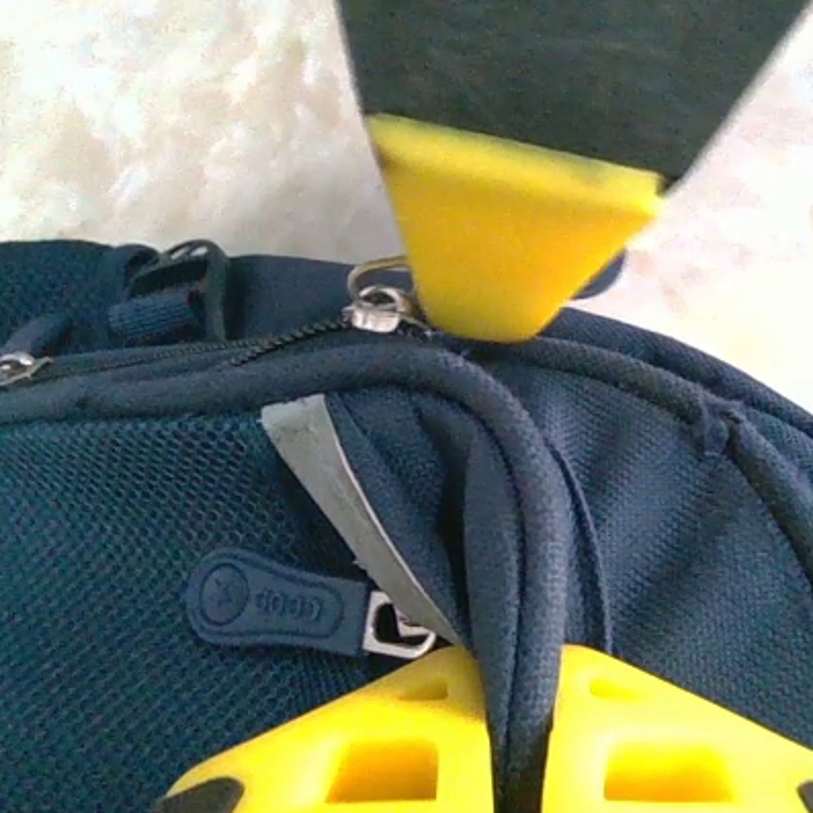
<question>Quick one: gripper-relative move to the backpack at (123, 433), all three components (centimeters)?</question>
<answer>Left by 5.9 centimetres, up by 1.6 centimetres, forward by 3.6 centimetres.</answer>
